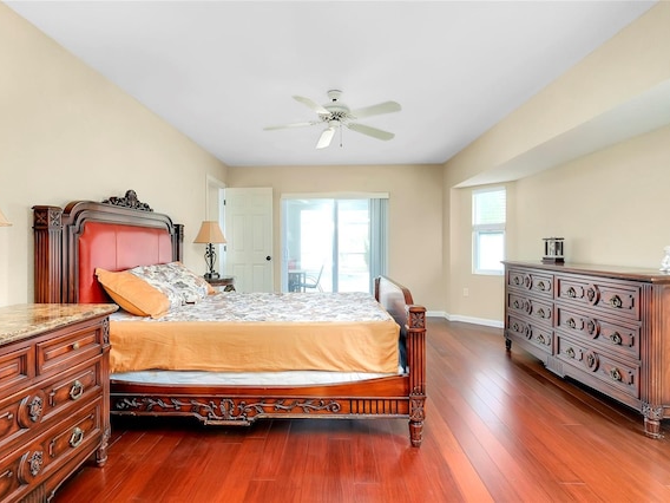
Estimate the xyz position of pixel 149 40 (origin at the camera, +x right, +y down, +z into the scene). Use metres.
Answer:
(-1.17, -1.32, 2.16)

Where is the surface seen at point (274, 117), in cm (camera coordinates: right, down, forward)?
(-60, -133, 344)

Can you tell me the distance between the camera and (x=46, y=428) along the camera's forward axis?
4.65 feet

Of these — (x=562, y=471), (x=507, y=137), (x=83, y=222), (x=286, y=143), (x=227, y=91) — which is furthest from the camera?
(x=286, y=143)

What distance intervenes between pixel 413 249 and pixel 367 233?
1.01 m

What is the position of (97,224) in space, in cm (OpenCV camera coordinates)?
(-170, -19, 245)

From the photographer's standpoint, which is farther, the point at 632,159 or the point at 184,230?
the point at 184,230

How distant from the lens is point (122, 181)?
2866 mm

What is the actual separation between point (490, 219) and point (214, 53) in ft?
13.9

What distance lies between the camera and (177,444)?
208 centimetres

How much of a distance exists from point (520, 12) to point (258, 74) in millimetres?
1725

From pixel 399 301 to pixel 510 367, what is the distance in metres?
1.74

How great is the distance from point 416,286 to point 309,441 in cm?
388

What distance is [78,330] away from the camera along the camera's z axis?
161cm

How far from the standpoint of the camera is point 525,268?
360 cm

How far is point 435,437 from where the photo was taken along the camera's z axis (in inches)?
85.6

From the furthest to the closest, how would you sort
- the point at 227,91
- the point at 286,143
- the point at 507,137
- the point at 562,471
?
1. the point at 286,143
2. the point at 507,137
3. the point at 227,91
4. the point at 562,471

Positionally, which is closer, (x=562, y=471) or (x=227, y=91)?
(x=562, y=471)

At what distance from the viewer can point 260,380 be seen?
2107 millimetres

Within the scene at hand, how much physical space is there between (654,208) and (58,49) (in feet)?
14.6

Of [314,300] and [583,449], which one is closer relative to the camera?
[583,449]

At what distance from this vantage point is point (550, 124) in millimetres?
2881

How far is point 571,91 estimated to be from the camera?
2.62m
